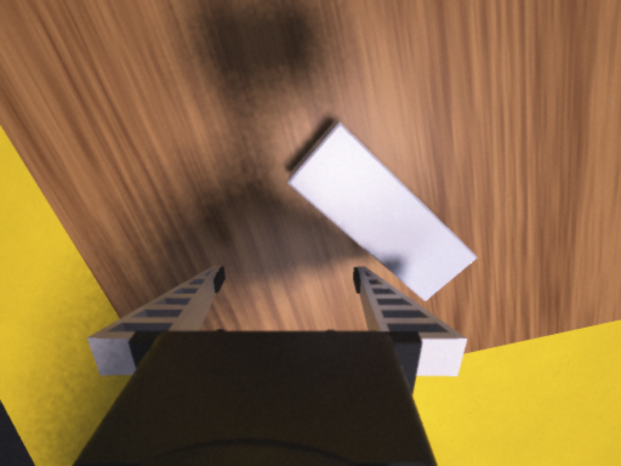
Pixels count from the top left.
Camera-to-pixel column 222, row 23 range? I need it in mm. -> 133 millimetres.
how far away is pixel column 50, row 47 from the camera in this shot
I need it in mm. -> 135 millimetres.
Estimate the camera's range to the block at column 379, row 211. I need it in mm. -> 137 millimetres.
Give me the depth of pixel column 419, row 148. I need it in mm. -> 153 millimetres.
what is distance of pixel column 96, row 254 to the camera
I need it in mm. -> 172 millimetres.
what depth is pixel column 514, row 294 at
I need it in mm. -> 185 millimetres.
